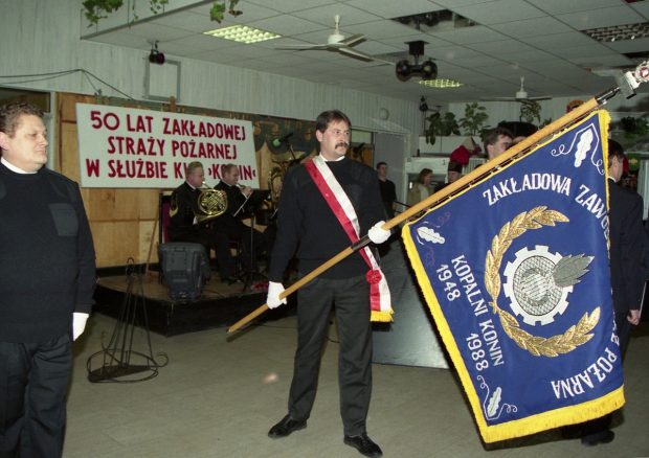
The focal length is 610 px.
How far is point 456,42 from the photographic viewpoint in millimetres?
7770

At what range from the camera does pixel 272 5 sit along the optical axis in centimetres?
645

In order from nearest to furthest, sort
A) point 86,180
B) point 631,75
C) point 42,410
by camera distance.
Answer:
point 631,75
point 42,410
point 86,180

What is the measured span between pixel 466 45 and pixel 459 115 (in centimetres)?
596

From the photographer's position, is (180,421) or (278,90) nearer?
(180,421)

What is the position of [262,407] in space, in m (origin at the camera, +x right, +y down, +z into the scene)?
(-0.40, 1.16, 3.97)

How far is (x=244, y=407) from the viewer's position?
13.0 ft

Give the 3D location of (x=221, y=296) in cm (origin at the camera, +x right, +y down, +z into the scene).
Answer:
(-103, 68, 613)

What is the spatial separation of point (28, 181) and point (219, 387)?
2.35 meters

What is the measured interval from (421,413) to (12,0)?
653 cm

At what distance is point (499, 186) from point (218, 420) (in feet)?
7.62

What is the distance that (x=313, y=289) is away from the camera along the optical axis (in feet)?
10.8

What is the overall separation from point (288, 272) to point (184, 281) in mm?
1777

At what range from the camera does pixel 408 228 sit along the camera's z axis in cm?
263

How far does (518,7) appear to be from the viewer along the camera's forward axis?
6.25 metres

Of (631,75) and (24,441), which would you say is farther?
(24,441)

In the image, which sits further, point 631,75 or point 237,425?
point 237,425

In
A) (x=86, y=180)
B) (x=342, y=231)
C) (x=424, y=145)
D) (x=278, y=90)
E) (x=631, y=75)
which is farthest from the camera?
(x=424, y=145)

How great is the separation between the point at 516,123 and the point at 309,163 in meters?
3.56

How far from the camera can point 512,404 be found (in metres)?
2.35

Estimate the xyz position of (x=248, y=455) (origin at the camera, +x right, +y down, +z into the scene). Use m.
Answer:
(-0.40, 1.20, 3.25)

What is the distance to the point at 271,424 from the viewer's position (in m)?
3.69

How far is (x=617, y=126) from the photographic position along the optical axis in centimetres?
1180
